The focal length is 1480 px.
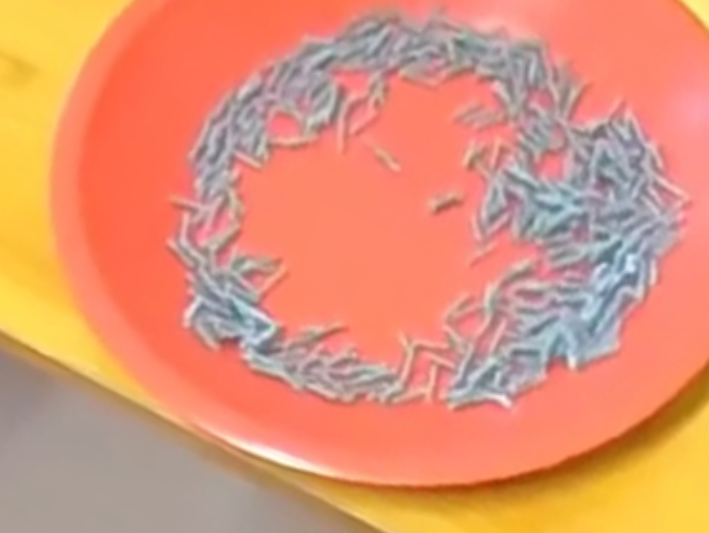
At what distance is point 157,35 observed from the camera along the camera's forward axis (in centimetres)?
43.7

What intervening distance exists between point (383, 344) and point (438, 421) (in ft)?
0.096

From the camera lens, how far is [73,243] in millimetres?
401

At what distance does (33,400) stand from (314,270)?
22.44 inches

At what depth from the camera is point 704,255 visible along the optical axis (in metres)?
0.408

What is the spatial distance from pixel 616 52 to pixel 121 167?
15.2 cm

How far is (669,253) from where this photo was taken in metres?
0.412

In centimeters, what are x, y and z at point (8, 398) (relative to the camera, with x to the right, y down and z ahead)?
(-22.0, 8.4, 95.0)

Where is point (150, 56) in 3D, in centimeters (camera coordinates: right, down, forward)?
(-5.9, -6.0, 43.7)

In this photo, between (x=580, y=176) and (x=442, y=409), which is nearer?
(x=442, y=409)

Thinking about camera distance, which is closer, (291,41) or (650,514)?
(650,514)

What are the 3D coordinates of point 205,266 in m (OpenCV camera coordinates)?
(-0.042, 0.000, 0.420)

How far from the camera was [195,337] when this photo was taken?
1.316 ft

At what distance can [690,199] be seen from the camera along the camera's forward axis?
419mm

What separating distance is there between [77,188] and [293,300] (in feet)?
0.218

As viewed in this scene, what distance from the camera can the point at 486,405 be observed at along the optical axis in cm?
39.3

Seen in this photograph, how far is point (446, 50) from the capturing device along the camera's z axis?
1.513 ft

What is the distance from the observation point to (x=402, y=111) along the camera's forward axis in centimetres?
45.0

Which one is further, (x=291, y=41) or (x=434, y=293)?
(x=291, y=41)

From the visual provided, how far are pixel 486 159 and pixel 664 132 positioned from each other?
2.08 inches

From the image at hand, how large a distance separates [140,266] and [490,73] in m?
0.126
